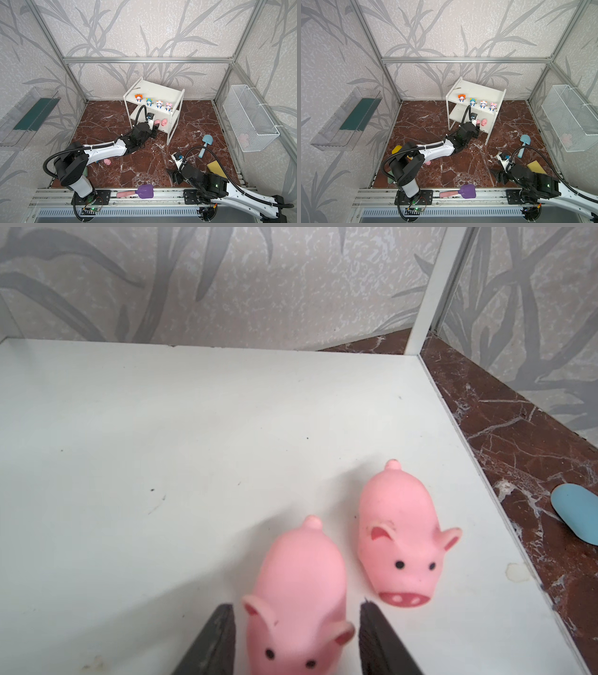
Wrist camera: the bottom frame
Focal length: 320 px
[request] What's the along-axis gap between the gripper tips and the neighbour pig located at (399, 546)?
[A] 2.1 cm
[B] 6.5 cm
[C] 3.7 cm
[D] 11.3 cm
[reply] A
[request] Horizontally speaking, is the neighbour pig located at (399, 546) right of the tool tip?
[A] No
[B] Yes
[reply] B
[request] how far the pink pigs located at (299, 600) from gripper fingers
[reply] 0.7 cm
